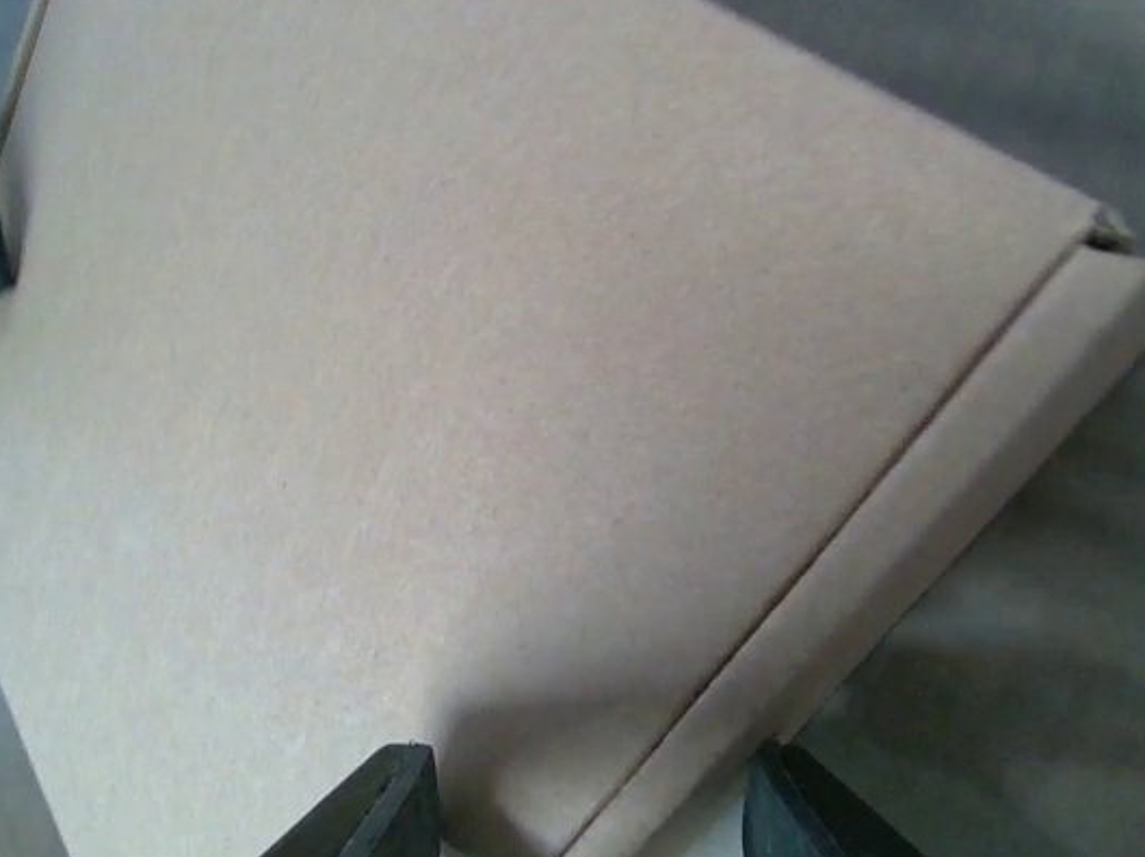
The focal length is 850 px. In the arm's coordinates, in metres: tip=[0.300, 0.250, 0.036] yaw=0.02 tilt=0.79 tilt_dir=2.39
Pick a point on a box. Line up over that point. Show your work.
Box: pixel (503, 368)
Spot straight below the gripper: (592, 793)
Gap right in the image ≈ -0.008 m
Gap up in the image ≈ 0.048 m
Image right, in the arm's axes = (cos(yaw), sin(yaw)) = (cos(0.02), sin(0.02)) = (1.000, 0.020)
Image up, in the arm's axes = (-sin(yaw), cos(yaw)) = (-0.020, 1.000)
Move = gap right × image right + gap up × image up = -0.008 × (1.000, 0.020) + 0.048 × (-0.020, 1.000) = (-0.009, 0.048) m
New position = tip + move = (0.300, 0.250) + (-0.009, 0.048) = (0.291, 0.298) m
Length of the move = √((-0.009)² + 0.048²) = 0.049 m
Lined up before moving (within 0.02 m)? 0.049 ≥ 0.02, so no
